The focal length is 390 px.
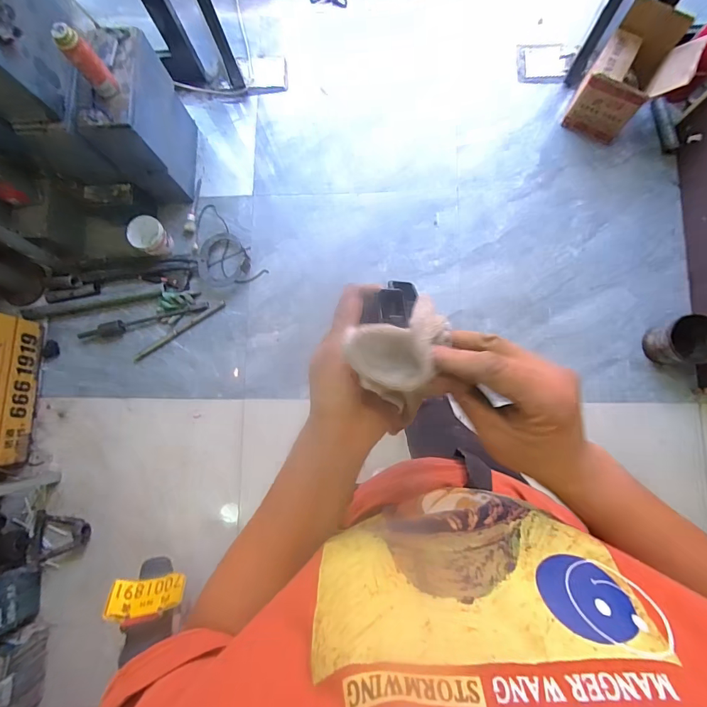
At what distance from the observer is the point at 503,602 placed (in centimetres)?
21.2

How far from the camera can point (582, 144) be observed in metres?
1.409

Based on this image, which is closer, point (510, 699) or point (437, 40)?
point (510, 699)

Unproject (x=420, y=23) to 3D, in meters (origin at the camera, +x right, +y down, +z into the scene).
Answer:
(0.267, -1.304, 1.534)

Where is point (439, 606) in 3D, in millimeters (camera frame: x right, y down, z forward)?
(48, 141, 216)

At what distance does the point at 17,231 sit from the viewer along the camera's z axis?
1.237 m

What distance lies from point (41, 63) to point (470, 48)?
4.691 ft

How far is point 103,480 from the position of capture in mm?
1415

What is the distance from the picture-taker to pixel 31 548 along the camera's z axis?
1325 millimetres

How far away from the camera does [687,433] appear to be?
4.438ft

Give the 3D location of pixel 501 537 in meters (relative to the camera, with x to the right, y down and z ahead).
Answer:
(0.096, 0.119, 0.251)

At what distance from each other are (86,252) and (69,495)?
2.894 feet

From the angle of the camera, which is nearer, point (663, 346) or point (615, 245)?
point (663, 346)

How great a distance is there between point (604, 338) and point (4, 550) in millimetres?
2192

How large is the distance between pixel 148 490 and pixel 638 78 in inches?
84.67

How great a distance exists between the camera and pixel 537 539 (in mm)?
249

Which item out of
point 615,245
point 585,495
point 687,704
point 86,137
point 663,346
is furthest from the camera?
point 615,245

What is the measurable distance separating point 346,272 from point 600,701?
4.475ft

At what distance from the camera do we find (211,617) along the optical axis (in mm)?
306

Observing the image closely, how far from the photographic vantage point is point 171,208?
1497 mm

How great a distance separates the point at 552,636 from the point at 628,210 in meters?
1.639

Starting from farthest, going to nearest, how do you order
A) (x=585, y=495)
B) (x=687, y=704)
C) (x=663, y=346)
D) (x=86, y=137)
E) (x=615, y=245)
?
(x=615, y=245) → (x=663, y=346) → (x=86, y=137) → (x=585, y=495) → (x=687, y=704)
